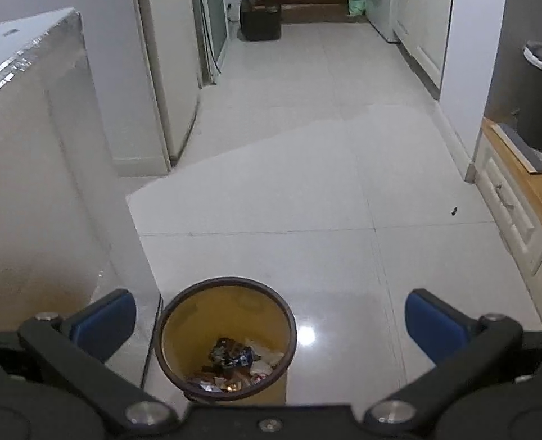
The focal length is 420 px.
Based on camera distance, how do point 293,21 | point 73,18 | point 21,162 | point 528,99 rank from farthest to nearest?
1. point 293,21
2. point 528,99
3. point 73,18
4. point 21,162

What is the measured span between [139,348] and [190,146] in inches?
36.32

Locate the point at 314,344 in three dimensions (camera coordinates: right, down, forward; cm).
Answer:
(10.2, 29.5, 95.9)

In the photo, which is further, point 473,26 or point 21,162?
point 473,26

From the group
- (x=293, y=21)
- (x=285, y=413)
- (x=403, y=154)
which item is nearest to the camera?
(x=285, y=413)

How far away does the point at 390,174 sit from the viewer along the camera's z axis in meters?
1.408

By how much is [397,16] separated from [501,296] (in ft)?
5.772

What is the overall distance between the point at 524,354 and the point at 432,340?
0.119 feet

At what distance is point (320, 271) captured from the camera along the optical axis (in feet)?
3.681

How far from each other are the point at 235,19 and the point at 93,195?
7.755 ft

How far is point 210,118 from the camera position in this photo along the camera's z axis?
174.9 centimetres

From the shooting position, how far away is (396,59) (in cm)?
217.7

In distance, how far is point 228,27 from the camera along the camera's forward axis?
240.2cm

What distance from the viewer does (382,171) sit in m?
1.425

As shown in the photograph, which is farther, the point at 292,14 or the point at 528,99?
the point at 292,14

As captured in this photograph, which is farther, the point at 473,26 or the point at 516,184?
the point at 473,26

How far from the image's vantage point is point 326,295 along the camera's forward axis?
1.060 m

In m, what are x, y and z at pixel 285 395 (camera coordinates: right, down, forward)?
(0.032, 0.388, 0.867)

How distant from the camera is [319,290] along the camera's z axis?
1.077 metres

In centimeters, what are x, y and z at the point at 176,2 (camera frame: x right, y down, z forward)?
(-34.7, -78.4, 134.6)

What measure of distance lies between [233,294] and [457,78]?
1159 millimetres

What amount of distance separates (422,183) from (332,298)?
0.575 metres

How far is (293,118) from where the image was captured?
171.7cm
